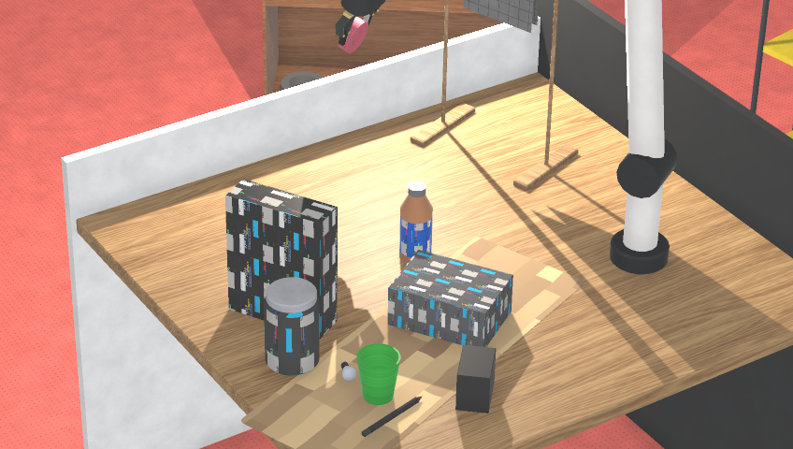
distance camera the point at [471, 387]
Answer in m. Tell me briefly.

The depth of the point at [471, 387] is 3.44 m.

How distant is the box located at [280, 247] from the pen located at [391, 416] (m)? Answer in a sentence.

As the crow flies, the pen located at [391, 416] to the box located at [280, 247] is 0.33 m.

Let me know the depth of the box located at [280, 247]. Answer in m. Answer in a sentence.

The z-distance from the camera to the box located at [280, 247] is 3.55 m.

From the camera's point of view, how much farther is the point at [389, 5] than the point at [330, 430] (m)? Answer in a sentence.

Measured from the camera, the point at [389, 5] sits behind the point at [330, 430] by 1.74 m.

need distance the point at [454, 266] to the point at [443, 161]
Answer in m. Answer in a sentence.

The distance separating the point at [454, 266] and the point at [443, 161] is roughly 0.44 m.

